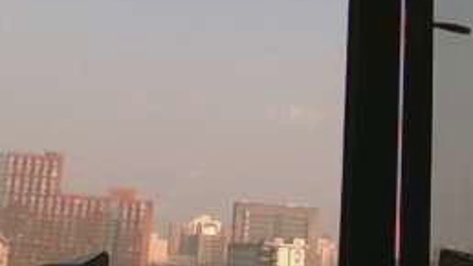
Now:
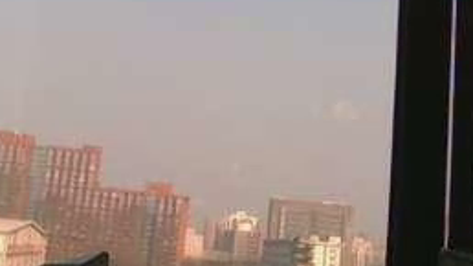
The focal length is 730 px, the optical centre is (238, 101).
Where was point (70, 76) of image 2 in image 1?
[26, 86]
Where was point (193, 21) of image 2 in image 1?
[148, 30]
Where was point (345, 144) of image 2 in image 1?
[301, 148]
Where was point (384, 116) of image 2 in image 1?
[339, 120]
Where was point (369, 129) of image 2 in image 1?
[324, 133]
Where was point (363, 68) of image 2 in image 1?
[318, 74]
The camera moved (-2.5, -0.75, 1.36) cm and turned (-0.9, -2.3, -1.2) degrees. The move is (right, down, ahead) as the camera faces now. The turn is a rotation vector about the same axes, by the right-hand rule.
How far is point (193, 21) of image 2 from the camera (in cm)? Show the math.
In image 1: (148, 30)
Lens distortion: small
Corrected for the turn = (148, 30) rotated by (0.9, 2.3, 1.2) degrees = (179, 17)
Parallax in x = 179 - 193 = -14 px
Pixels from centre = 179 - 238 = -59 px
Depth = (focal length * move right - pixels from centre * move ahead) / parallax = (730 * (-2.5) - (-59) * 1.36) / (-14) = (-1825 - (-80.24)) / (-14) = -1744.76 / (-14) = 124.6 cm
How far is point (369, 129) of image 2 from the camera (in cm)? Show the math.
In image 1: (324, 133)
Lens distortion: small
Corrected for the turn = (324, 133) rotated by (0.9, 2.3, 1.2) degrees = (353, 124)
Parallax in x = 353 - 369 = -16 px
Pixels from centre = 353 - 238 = 115 px
Depth = (focal length * move right - pixels from centre * move ahead) / parallax = (730 * (-2.5) - 115 * 1.36) / (-16) = (-1825 - 156.4) / (-16) = -1981.4 / (-16) = 123.8 cm
